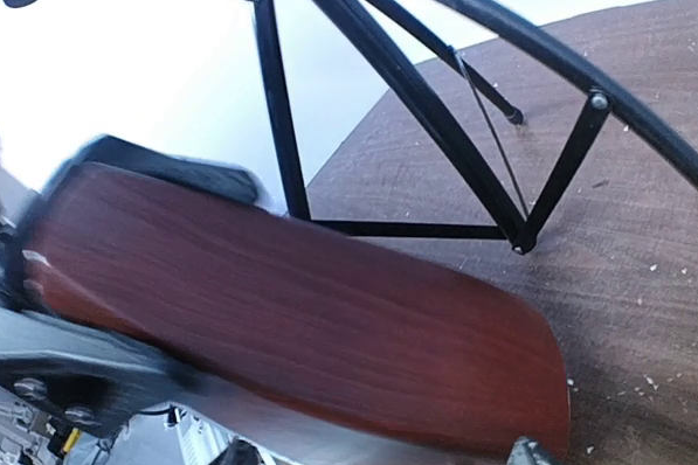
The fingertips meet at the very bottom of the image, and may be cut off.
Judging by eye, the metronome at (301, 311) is 11 cm from the camera.
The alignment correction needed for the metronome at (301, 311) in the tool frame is 2 cm left and 3 cm up.
